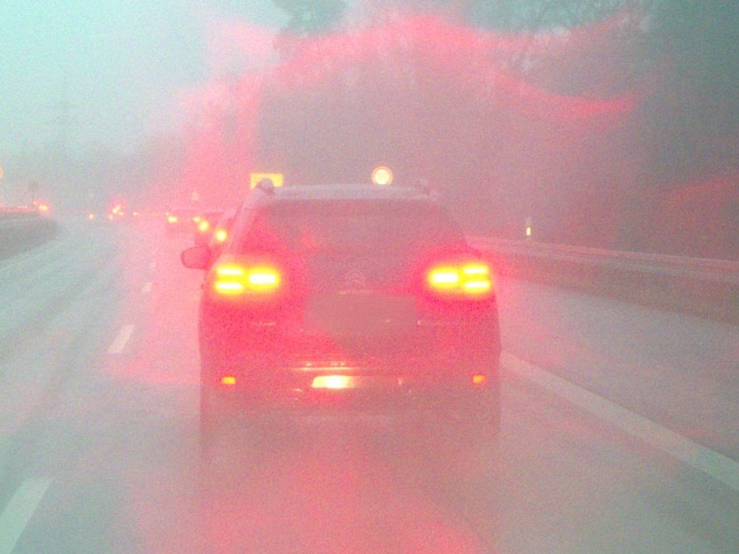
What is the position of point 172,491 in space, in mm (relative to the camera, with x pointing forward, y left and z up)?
(13636, 1076, -1168)

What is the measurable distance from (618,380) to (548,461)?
23.1 inches

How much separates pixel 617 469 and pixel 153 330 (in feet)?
8.70

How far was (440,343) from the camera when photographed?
13.6 meters

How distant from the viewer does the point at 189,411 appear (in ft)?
44.8

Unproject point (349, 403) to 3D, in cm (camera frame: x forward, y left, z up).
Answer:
(1363, 11, -69)

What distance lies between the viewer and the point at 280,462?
13.6 m

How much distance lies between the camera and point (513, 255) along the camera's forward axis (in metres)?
13.7

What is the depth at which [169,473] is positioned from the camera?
44.5ft

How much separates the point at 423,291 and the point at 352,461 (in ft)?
3.28

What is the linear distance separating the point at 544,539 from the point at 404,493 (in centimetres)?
83

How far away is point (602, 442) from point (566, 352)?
525 millimetres

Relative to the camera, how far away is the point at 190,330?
1374 centimetres

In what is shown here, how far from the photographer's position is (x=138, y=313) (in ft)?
45.0

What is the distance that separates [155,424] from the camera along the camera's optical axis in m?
13.5

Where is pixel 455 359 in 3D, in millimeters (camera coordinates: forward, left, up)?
(13684, -472, -450)

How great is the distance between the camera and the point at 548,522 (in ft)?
44.8

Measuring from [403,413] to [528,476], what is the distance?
2.64 feet
